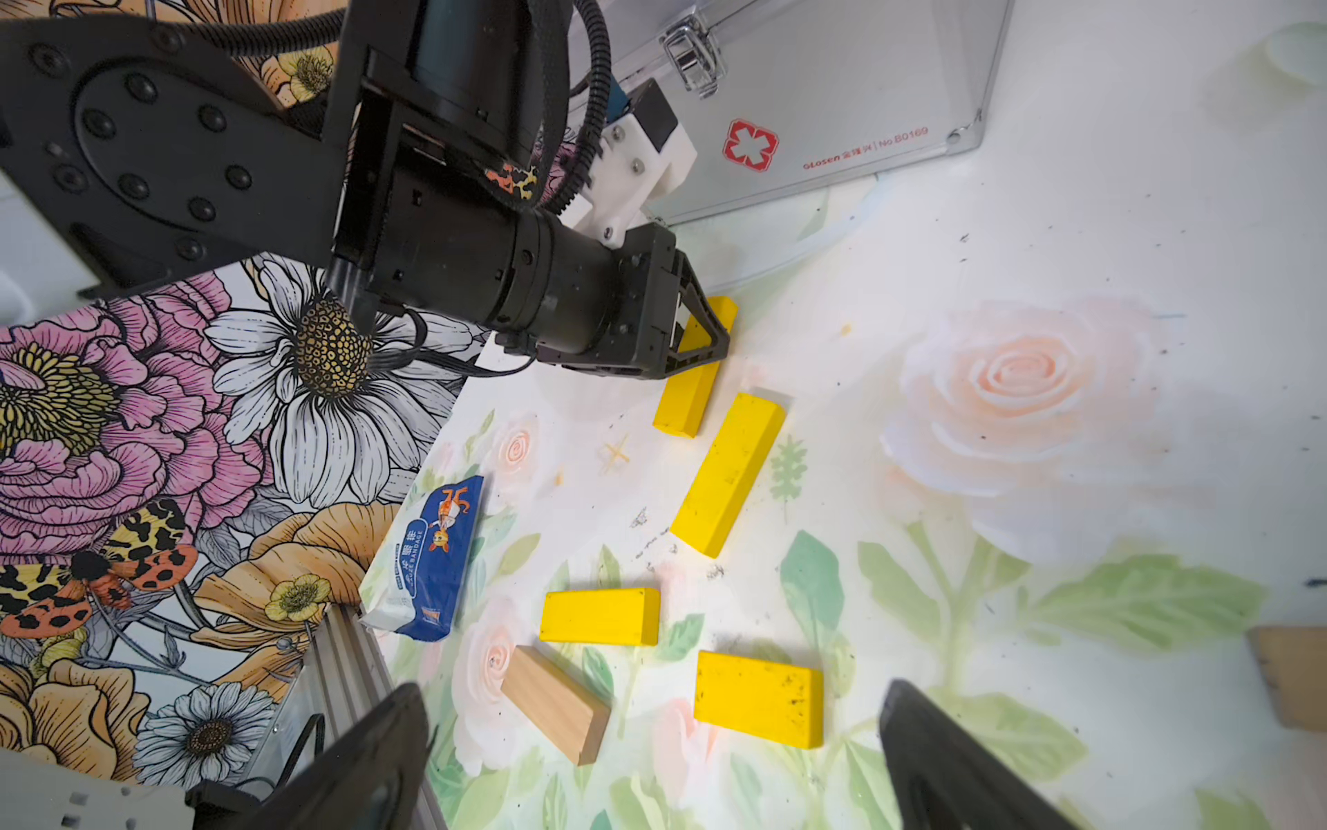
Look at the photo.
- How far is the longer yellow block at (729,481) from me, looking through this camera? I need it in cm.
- 27.2 cm.
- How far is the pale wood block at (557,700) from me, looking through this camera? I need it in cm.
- 29.3 cm.
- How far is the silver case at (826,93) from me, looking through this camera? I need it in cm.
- 26.8 cm.
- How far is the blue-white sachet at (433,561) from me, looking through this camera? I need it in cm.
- 42.5 cm.
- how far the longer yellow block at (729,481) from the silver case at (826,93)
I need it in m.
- 0.217 m.
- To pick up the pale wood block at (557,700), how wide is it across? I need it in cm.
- 3.9 cm.
